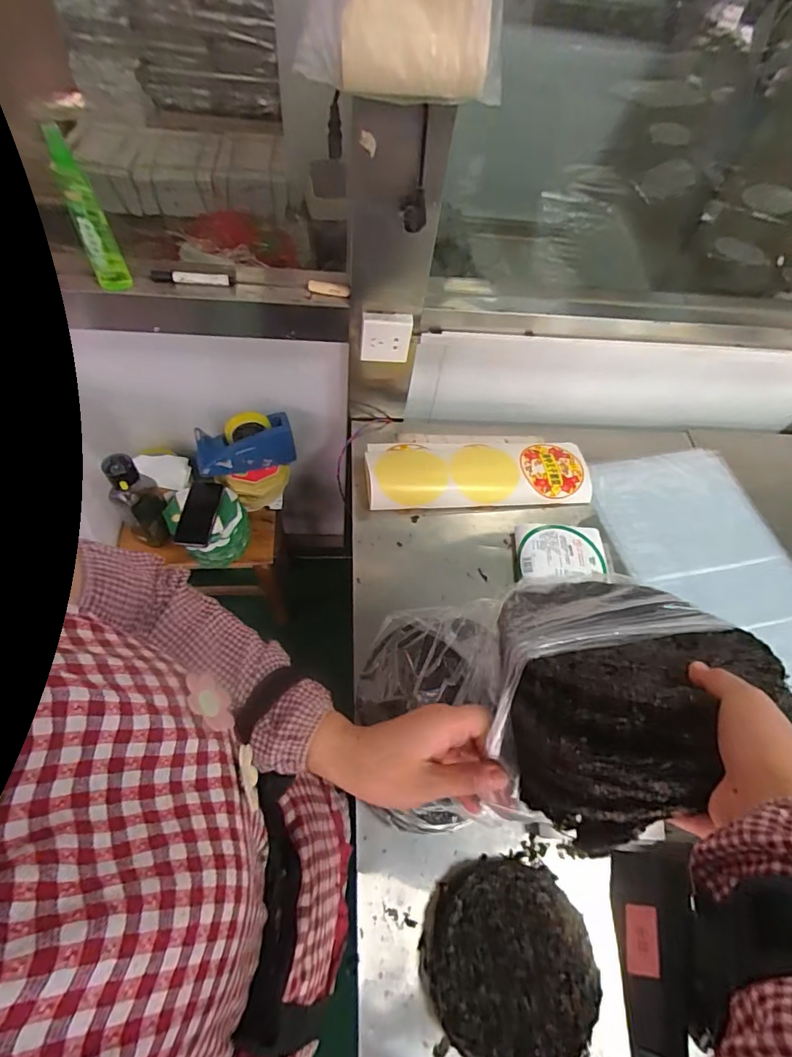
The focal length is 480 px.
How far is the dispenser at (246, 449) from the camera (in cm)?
107.4
